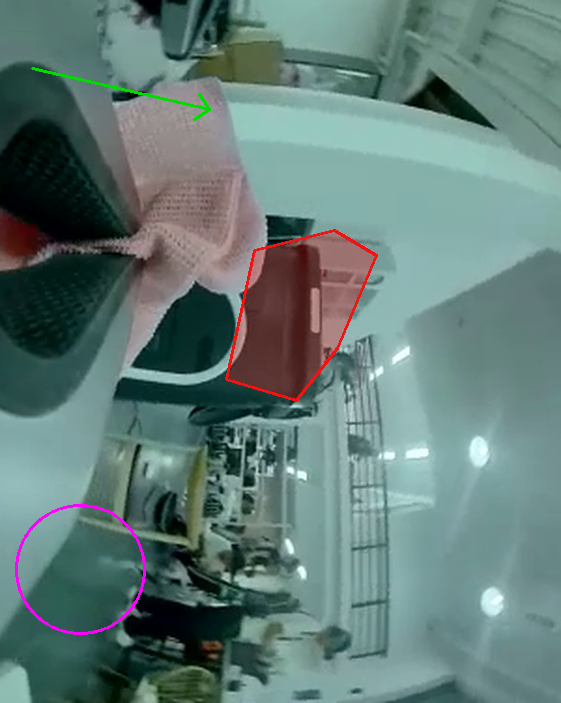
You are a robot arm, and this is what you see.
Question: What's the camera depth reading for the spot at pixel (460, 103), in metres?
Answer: Roughly 1.52 m.

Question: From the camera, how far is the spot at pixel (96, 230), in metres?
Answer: Roughly 0.09 m.

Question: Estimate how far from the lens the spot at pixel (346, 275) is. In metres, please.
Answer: Roughly 2.21 m.

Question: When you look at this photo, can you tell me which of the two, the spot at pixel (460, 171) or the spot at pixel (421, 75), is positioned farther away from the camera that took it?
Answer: The spot at pixel (421, 75).

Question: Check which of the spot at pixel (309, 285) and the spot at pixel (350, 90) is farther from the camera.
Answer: The spot at pixel (350, 90).

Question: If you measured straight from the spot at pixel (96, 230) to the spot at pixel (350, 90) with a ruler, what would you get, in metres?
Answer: Roughly 2.56 m.

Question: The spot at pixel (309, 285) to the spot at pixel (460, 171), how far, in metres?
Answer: Roughly 0.54 m.

